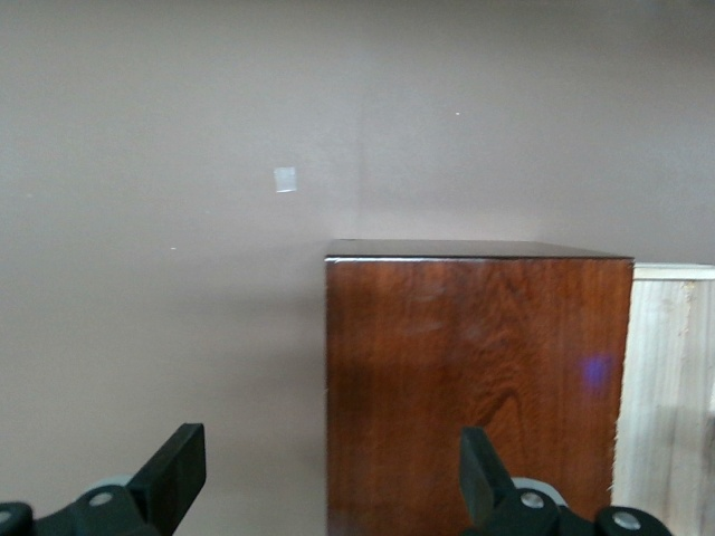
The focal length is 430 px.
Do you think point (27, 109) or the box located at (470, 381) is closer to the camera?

the box located at (470, 381)

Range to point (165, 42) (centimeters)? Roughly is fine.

51 centimeters

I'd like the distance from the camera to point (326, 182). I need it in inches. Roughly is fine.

21 inches

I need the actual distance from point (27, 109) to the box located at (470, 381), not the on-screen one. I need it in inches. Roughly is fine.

23 inches

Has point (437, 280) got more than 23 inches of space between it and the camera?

no

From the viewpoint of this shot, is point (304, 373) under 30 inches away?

yes

